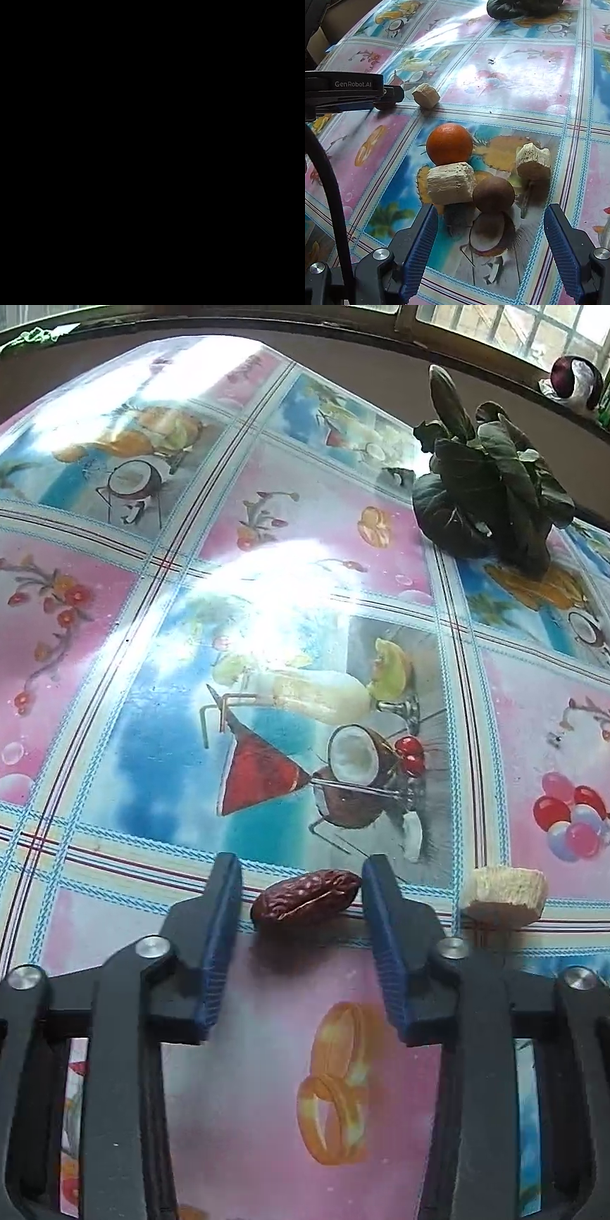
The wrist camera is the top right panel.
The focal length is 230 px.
In reality, the brown round fruit at [494, 195] is 26 mm wide.
By my estimate, the brown round fruit at [494, 195] is 138 mm from the camera.
